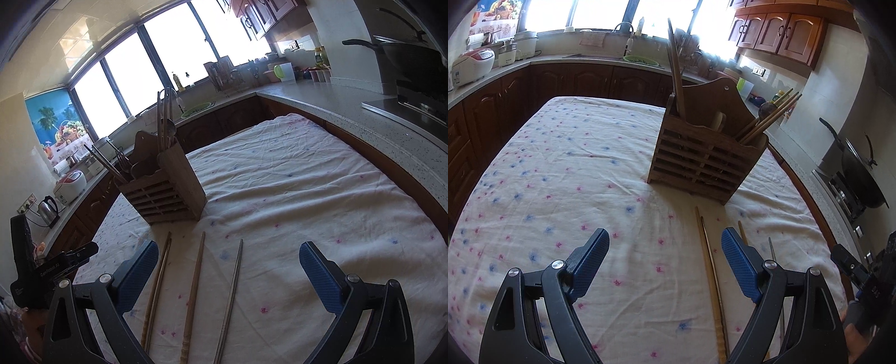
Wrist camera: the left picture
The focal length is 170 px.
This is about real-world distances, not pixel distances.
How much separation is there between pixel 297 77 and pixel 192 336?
1634 mm

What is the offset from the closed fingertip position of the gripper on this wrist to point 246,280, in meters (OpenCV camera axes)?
(0.022, 0.070, 0.058)

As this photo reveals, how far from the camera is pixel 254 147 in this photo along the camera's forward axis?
1.519 feet

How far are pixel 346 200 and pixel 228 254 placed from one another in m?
0.19

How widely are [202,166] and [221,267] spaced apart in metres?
0.34

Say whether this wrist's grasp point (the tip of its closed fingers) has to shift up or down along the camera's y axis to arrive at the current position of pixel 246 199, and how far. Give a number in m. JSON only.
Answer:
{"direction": "up", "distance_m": 0.024}

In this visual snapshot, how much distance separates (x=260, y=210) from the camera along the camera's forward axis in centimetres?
27.2

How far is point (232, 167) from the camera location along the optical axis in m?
0.42

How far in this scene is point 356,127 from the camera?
263 millimetres

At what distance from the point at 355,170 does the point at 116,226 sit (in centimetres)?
60.6

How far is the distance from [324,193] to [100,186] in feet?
5.06

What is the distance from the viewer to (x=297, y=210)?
23.8 cm

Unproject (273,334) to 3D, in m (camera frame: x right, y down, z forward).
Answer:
(0.046, 0.141, 0.123)

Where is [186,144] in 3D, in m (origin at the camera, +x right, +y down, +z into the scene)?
(-0.345, -0.402, 1.392)

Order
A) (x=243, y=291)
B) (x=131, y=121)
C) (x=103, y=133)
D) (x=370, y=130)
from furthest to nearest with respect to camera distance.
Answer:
1. (x=103, y=133)
2. (x=131, y=121)
3. (x=370, y=130)
4. (x=243, y=291)

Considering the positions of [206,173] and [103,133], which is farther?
[103,133]

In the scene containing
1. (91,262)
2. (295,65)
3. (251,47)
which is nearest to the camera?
(91,262)

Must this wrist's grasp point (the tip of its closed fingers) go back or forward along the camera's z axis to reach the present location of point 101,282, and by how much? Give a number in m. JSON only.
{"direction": "back", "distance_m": 0.072}

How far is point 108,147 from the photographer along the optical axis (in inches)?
63.71

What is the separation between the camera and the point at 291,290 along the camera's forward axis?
0.504 ft

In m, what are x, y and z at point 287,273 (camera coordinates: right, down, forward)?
(0.068, 0.092, 0.174)

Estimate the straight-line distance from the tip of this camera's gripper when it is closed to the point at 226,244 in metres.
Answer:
0.12

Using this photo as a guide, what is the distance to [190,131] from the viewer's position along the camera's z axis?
1331 millimetres

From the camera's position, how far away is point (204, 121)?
4.222ft

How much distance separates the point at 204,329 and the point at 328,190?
0.26 meters

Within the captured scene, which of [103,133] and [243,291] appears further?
[103,133]

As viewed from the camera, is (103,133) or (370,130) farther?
(103,133)
